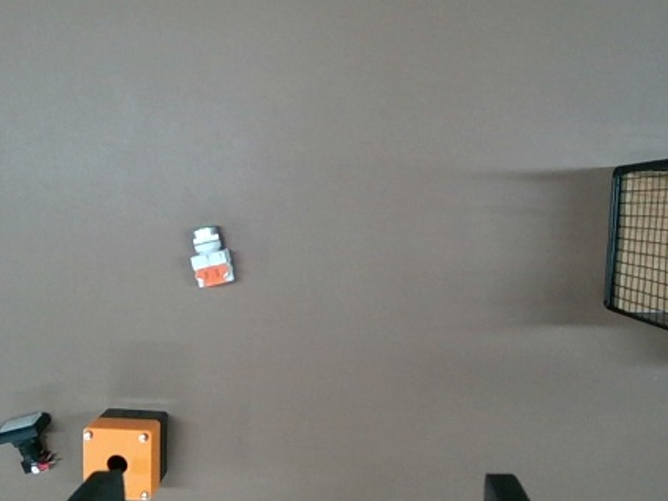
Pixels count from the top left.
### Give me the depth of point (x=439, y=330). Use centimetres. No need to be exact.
Point (x=439, y=330) is at a depth of 68 centimetres.

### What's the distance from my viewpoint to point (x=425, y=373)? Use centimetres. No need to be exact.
Seen from the camera, point (x=425, y=373) lies at a depth of 68 centimetres.

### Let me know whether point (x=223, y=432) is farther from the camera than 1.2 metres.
No.

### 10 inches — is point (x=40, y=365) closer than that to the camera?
No.

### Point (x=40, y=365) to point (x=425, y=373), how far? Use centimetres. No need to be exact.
Point (x=40, y=365) and point (x=425, y=373) are 43 centimetres apart.

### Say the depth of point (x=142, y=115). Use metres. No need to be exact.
In camera coordinates, point (x=142, y=115) has a depth of 0.66 metres.

